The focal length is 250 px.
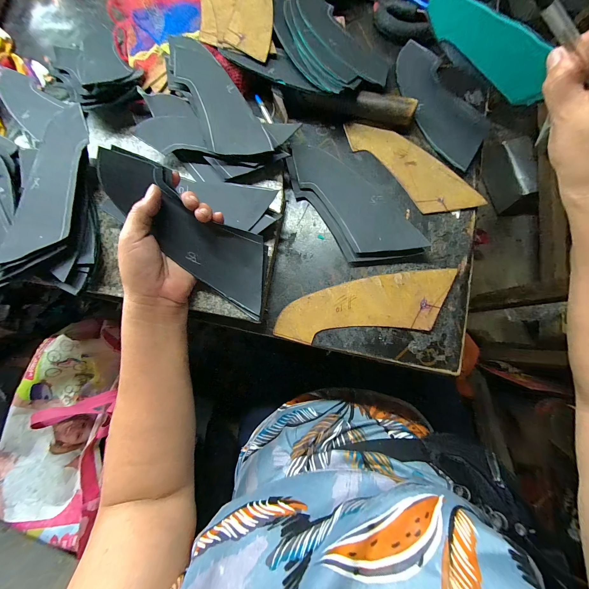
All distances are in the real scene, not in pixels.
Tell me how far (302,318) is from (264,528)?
186 mm

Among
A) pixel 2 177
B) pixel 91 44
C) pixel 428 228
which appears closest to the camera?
pixel 428 228

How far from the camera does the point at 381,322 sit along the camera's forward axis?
0.888 feet

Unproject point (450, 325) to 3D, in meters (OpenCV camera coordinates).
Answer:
(0.166, 0.033, 0.264)

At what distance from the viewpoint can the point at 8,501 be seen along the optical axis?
16.67 inches

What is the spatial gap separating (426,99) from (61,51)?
1.866 feet

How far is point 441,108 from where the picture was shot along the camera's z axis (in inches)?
12.49

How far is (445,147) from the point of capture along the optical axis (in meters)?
0.302

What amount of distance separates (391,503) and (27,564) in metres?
0.745

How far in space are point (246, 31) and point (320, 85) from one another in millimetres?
137

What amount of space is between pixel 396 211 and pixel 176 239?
0.251 m

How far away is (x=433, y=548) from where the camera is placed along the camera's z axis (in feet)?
0.562

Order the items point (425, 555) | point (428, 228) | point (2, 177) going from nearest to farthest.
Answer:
1. point (425, 555)
2. point (428, 228)
3. point (2, 177)

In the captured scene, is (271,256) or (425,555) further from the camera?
(271,256)

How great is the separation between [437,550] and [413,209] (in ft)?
1.005

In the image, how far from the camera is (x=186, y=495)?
270mm

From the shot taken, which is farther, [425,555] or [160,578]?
[160,578]

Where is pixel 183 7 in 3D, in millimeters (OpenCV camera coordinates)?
(-154, -400, 345)

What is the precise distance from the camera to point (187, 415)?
283mm

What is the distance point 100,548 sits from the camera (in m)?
0.205

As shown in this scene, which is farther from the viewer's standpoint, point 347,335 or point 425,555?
point 347,335

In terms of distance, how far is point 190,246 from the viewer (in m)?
0.263

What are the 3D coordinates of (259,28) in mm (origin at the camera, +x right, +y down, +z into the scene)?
(-46, -345, 321)
